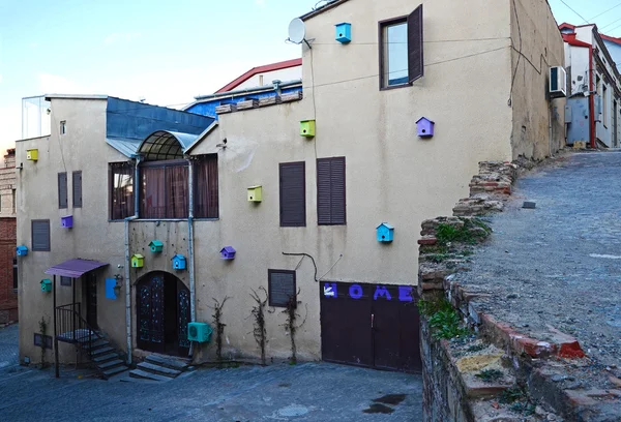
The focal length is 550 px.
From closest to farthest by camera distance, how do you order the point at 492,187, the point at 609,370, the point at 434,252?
the point at 609,370, the point at 434,252, the point at 492,187

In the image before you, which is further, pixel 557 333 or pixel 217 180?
pixel 217 180

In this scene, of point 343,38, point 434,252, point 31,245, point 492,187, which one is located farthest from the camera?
point 31,245

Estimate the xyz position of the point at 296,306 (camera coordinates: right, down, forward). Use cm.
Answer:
(-32, 218, 1247)

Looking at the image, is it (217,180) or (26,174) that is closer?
(217,180)

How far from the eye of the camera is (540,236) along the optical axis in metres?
6.91

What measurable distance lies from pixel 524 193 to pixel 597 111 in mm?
9271

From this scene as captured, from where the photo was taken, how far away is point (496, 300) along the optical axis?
434 cm

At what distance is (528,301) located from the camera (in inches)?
169

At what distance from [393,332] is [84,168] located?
10.8m

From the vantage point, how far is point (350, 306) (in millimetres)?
11766

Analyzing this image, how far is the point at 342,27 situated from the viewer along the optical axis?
38.3 feet

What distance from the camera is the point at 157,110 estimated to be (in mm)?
18391

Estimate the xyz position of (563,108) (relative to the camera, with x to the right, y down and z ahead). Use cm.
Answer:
(766, -312, 1658)

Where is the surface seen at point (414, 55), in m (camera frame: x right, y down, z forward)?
(2.08, -3.11, 10.93)

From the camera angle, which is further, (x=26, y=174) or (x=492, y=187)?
(x=26, y=174)

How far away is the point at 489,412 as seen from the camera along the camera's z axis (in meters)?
2.87

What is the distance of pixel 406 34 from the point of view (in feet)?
37.2

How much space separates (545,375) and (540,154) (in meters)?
11.0

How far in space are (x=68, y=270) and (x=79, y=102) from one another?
5.14 meters

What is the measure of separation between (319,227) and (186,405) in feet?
15.0

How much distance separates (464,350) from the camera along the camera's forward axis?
150 inches

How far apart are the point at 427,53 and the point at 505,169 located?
112 inches
